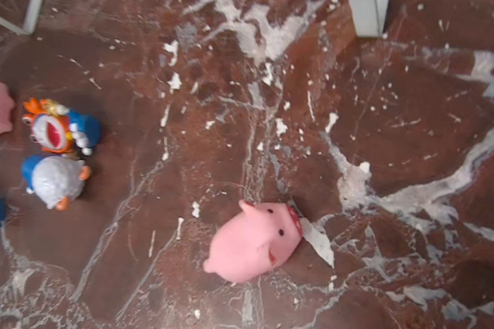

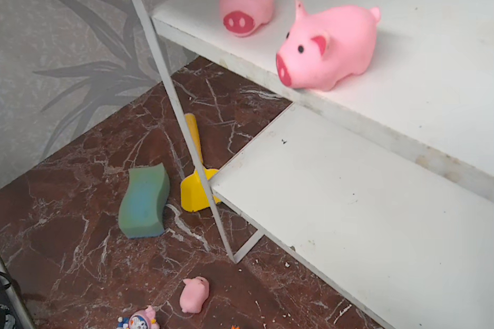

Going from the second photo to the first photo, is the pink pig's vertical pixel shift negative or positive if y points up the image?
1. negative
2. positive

1.

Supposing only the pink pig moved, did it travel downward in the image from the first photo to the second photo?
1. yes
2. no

2.

